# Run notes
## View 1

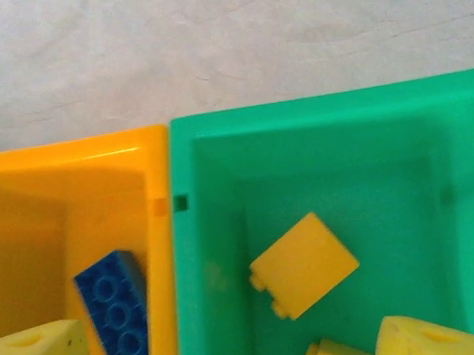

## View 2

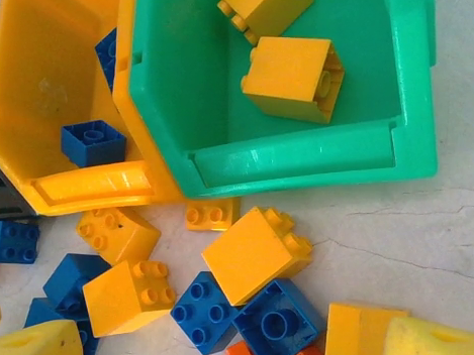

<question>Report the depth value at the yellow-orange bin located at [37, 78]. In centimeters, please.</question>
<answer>26.6 centimetres or so.</answer>
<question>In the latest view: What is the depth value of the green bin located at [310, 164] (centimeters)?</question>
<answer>17.7 centimetres, roughly.</answer>
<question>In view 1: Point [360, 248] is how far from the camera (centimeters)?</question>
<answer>Estimated at 20.4 centimetres.</answer>
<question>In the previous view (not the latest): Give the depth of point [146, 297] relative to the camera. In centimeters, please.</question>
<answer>I'd say 21.3 centimetres.</answer>
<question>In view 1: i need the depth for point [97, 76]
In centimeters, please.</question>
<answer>That's 27.3 centimetres.</answer>
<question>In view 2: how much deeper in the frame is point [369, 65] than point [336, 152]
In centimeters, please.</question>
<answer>4.1 centimetres, approximately.</answer>
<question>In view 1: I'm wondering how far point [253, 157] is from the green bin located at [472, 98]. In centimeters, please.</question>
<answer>It's about 8.6 centimetres.</answer>
